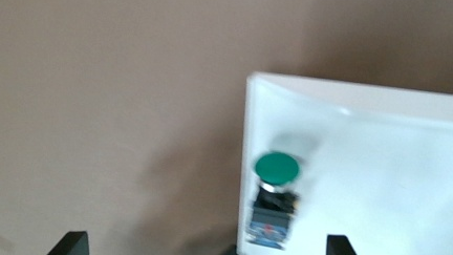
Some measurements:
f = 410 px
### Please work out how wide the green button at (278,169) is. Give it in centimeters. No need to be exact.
Probably around 4cm.

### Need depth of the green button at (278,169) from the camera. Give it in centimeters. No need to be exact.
Approximately 33cm.

